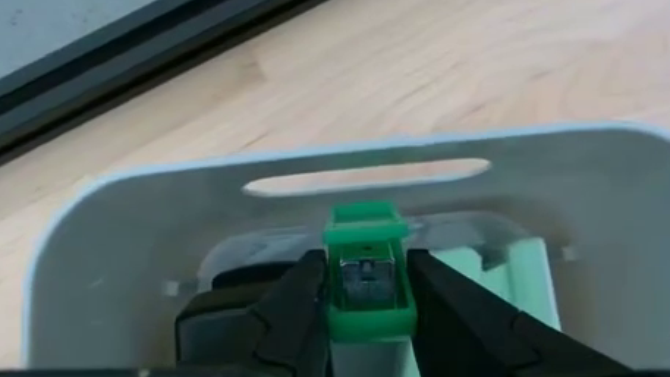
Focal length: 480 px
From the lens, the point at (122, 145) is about 17.6 centimeters away.
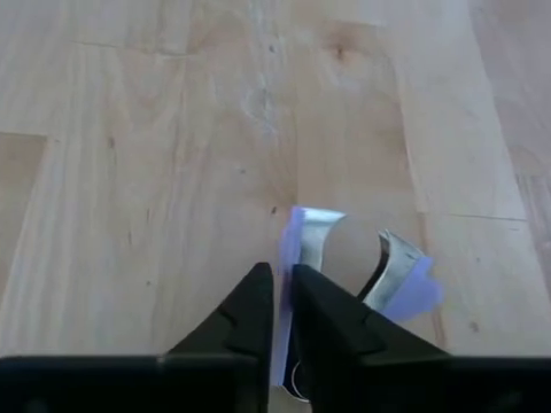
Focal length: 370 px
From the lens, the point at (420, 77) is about 17.3 centimeters away.
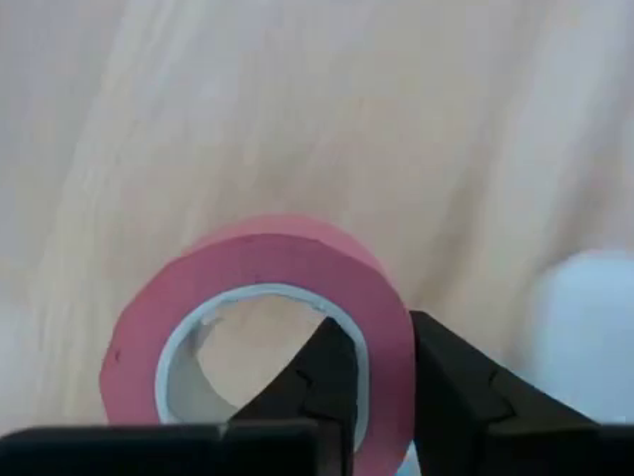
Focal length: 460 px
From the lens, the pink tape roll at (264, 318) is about 17.2 centimeters away.
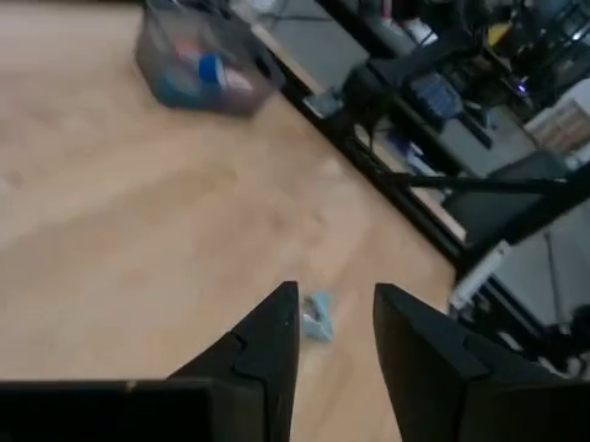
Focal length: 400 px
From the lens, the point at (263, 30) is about 89.9 centimeters away.
